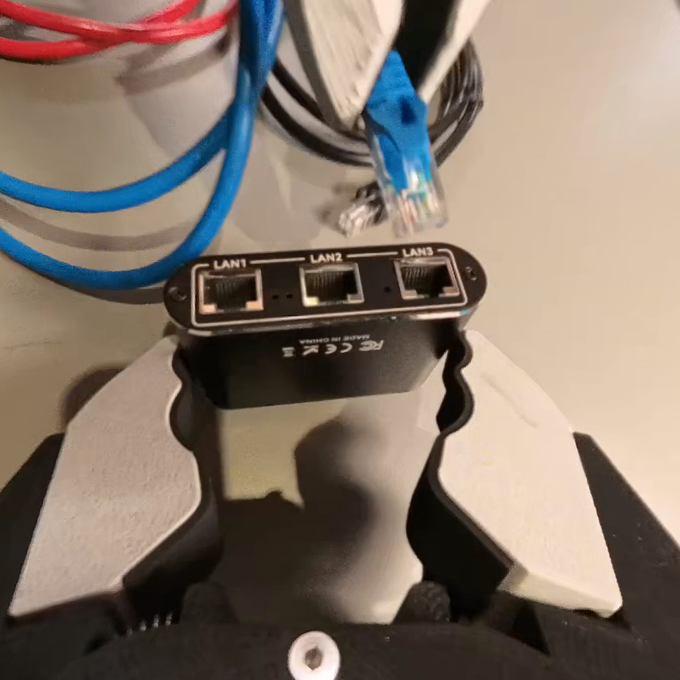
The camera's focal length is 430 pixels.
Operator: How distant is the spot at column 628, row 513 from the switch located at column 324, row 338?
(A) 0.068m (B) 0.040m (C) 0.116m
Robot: A
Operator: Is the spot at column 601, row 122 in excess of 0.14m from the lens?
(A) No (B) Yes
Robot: B
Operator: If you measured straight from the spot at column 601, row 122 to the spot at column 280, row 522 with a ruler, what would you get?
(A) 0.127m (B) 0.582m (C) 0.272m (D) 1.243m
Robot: C
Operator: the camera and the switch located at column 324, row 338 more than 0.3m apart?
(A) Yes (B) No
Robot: B
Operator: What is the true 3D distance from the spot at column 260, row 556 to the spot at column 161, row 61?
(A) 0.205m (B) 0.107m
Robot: A
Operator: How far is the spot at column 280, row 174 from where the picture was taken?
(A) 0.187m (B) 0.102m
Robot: A
